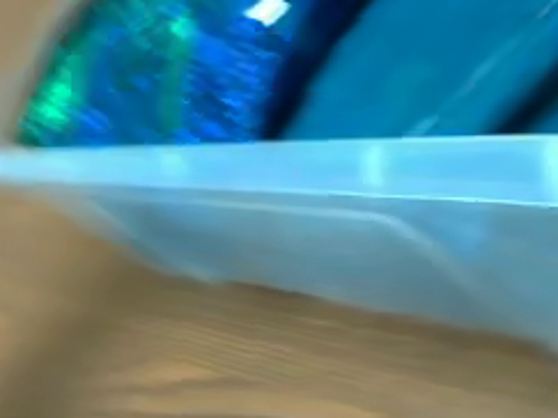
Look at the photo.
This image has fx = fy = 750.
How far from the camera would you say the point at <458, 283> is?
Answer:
24 centimeters
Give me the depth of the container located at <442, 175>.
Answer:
15 centimeters
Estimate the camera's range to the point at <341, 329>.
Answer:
33 centimeters
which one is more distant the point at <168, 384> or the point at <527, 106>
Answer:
the point at <168, 384>
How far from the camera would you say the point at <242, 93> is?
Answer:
32 centimeters
